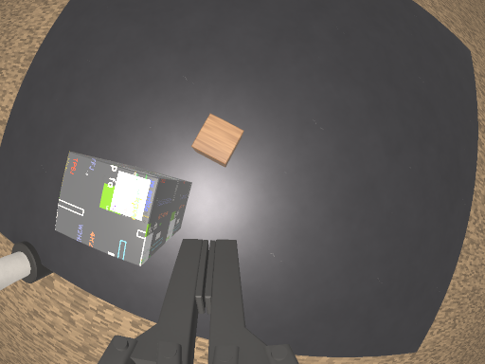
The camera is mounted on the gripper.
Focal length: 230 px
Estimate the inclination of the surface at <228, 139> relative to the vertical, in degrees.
Approximately 90 deg.

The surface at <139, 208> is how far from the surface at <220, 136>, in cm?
Approximately 17 centimeters.

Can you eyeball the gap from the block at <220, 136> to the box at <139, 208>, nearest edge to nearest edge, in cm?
Approximately 4 centimeters.

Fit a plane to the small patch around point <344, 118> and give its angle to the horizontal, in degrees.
Approximately 0 deg.

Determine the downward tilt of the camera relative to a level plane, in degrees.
Approximately 86 deg.

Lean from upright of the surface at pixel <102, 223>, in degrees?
Approximately 90 deg.

